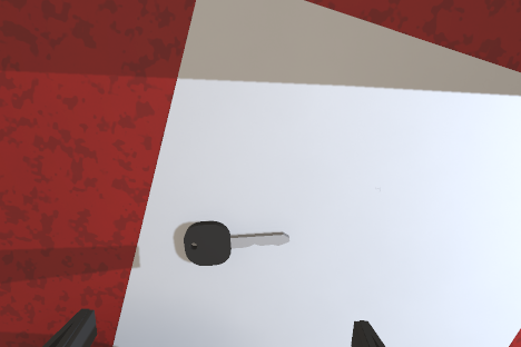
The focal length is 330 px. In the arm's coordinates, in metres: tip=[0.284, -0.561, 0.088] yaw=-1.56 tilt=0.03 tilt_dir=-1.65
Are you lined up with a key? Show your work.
Key: pixel (222, 243)
Spot straight below the gripper: (231, 244)
Error right in the picture ≈ -0.005 m
Error up in the picture ≈ 0.001 m
Picture right, in the arm's axes = (cos(yaw), sin(yaw)) = (cos(-1.56), sin(-1.56)) = (0.011, -1.000)
Picture up, in the arm's axes = (-sin(yaw), cos(yaw)) = (1.000, 0.011)
Move = error right * picture right + error up * picture up = -0.005 * (0.011, -1.000) + 0.001 * (1.000, 0.011) = (0.001, 0.005) m
Target = tip + move = (0.284, -0.561) + (0.001, 0.005) = (0.285, -0.556) m
Length of the move = sqrt(0.001^2 + 0.005^2) = 0.005 m
Lined up (within 0.02 m)? 0.005 < 0.02, so yes
